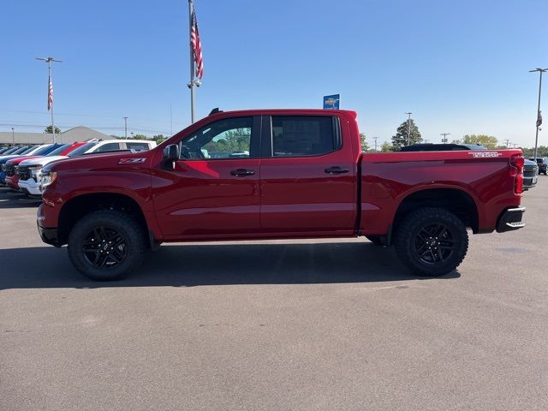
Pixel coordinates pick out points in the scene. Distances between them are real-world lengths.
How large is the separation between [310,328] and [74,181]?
10.7 ft

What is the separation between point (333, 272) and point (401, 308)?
1.42 meters

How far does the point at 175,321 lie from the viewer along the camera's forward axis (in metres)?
4.22

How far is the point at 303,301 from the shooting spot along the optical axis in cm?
471

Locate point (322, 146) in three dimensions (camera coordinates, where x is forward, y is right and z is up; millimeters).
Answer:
(5516, 599, 726)

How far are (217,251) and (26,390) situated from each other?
13.6ft

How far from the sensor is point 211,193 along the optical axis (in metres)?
5.32

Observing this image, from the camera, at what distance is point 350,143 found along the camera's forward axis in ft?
18.1

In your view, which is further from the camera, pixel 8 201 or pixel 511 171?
pixel 8 201

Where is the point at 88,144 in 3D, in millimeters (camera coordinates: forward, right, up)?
(14359, -5971, 1972)

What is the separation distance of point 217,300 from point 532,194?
16450mm

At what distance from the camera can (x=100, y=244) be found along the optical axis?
5.51 m

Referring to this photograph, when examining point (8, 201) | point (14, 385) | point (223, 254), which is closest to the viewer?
point (14, 385)

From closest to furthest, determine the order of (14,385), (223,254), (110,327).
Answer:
(14,385) → (110,327) → (223,254)

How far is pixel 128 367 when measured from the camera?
11.0 ft

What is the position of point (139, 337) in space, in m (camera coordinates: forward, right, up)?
(3.86, -1.16, -1.15)

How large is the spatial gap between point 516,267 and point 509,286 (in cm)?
100

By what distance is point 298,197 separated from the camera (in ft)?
17.6

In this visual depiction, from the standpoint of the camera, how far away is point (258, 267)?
6.10 meters

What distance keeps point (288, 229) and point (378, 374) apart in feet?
8.34

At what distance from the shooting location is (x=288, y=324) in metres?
4.12

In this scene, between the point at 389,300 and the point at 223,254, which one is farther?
the point at 223,254

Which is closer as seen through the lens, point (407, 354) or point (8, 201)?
point (407, 354)
